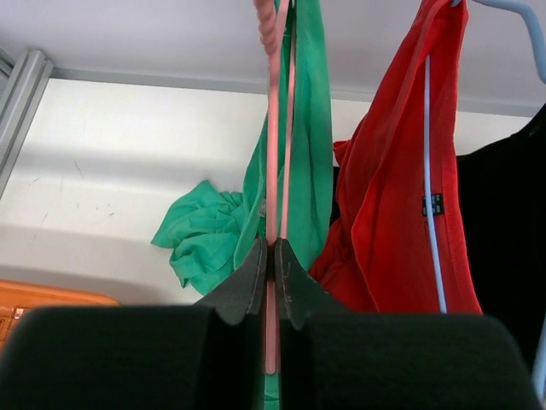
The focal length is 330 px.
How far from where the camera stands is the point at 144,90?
0.628 m

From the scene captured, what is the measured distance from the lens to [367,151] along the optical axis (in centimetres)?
36.4

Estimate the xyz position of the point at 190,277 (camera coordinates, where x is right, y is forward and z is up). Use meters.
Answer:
(-0.116, 0.465, -0.095)

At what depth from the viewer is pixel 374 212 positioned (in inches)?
14.53

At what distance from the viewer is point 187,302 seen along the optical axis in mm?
504

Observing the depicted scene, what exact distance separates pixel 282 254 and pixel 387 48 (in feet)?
1.648

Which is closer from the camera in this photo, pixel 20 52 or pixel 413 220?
pixel 413 220

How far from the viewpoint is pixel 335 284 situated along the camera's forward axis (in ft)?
1.374

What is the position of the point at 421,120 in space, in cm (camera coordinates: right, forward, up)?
(11.9, 26.7, 7.2)

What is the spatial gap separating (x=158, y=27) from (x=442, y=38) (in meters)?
0.454

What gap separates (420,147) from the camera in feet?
0.889

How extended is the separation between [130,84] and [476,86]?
62.4cm

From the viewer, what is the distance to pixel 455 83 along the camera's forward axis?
0.235 meters

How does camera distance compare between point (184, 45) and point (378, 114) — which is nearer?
point (378, 114)

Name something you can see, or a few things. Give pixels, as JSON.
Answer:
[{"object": "pink hanger", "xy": [273, 129]}, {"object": "blue hanger", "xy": [427, 154]}]

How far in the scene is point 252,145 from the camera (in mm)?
579

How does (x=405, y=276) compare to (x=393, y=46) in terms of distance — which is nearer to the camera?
(x=405, y=276)

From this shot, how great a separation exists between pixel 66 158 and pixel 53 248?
0.162m
